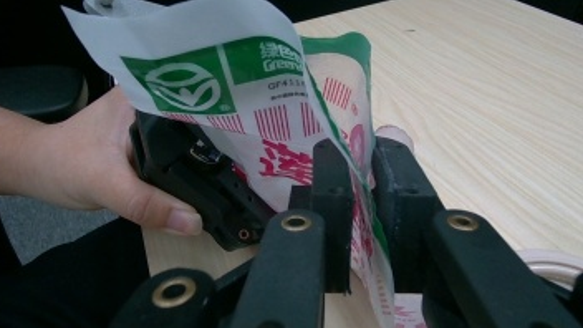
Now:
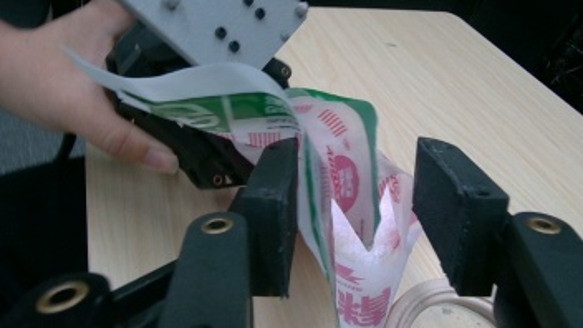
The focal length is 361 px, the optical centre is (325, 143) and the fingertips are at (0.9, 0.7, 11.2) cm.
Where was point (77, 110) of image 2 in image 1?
[102, 179]
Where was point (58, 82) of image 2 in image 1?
[86, 156]
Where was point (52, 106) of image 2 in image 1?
[80, 179]
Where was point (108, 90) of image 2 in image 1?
[130, 155]
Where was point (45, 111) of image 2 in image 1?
[73, 185]
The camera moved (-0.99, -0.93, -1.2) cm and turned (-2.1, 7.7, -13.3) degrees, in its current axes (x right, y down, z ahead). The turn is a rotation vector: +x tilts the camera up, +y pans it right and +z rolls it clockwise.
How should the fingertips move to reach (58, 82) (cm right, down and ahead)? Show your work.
In image 1: (86, 156)
Lens distortion: small
Without the rotation = (86, 156) rotated by (2.1, -7.7, 13.3) degrees = (14, 76)
Disparity in x = 14 - 58 = -44 px
Pixels from centre = 14 - 325 = -311 px
Depth = (focal length * move right - pixels from centre * move ahead) / disparity = (361 * (-0.99) - (-311) * (-1.2)) / (-44) = (-357.39 - 373.2) / (-44) = -730.59 / (-44) = 16.6 cm
Right of the camera ≈ -12.4 cm
Down from the camera ≈ -2.9 cm
From the fingertips = (right, down, depth) - fingertips = (-12.4, -2.9, 16.6) - (0.9, 0.7, 11.2) = (-13.3, -3.6, 5.4) cm
Between the fingers? no
